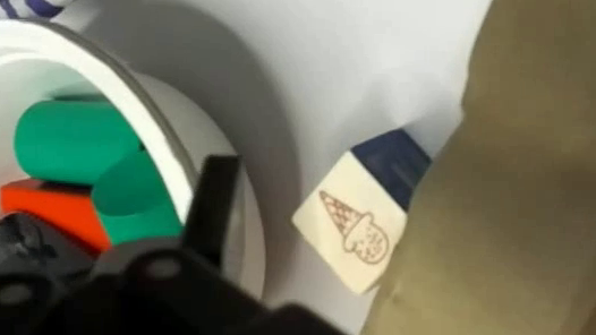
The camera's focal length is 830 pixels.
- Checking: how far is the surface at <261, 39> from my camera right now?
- Roughly 267mm.
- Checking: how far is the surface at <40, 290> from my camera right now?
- Roughly 111mm.
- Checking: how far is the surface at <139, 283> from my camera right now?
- Roughly 113mm.
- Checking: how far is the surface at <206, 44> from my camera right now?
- Roughly 280mm.
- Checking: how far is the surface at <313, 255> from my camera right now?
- Roughly 276mm.
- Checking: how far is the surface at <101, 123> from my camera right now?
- Roughly 273mm.
